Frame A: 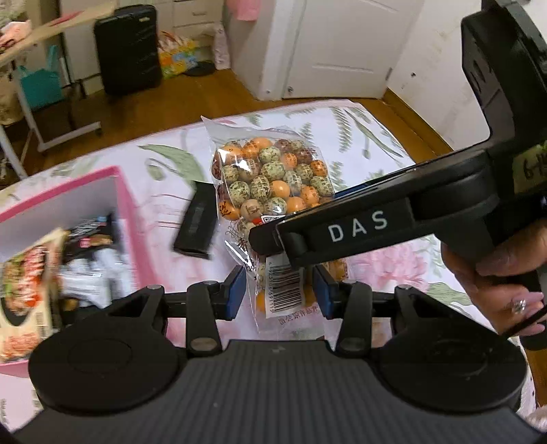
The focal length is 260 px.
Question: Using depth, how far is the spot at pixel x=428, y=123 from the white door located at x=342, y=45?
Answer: ~0.777 m.

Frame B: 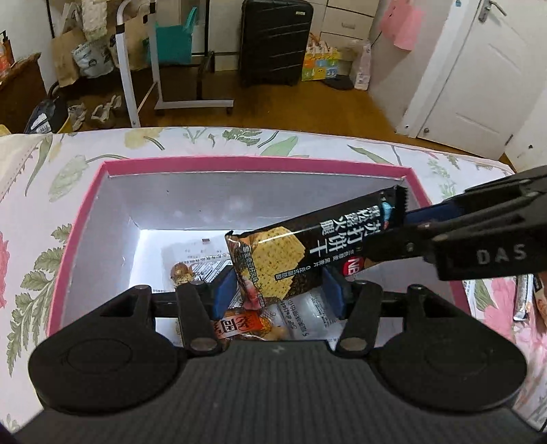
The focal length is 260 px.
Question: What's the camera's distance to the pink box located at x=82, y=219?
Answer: ~0.153 m.

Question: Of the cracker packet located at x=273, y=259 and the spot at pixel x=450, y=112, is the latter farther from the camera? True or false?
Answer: True.

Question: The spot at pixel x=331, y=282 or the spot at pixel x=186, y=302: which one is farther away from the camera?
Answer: The spot at pixel x=331, y=282.

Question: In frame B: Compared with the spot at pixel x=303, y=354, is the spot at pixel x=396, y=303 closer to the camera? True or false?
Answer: False.

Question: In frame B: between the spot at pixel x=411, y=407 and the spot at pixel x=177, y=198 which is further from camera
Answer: The spot at pixel x=177, y=198.

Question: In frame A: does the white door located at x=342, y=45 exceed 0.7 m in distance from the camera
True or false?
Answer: True.

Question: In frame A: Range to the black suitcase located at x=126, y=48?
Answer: ~0.987 m.

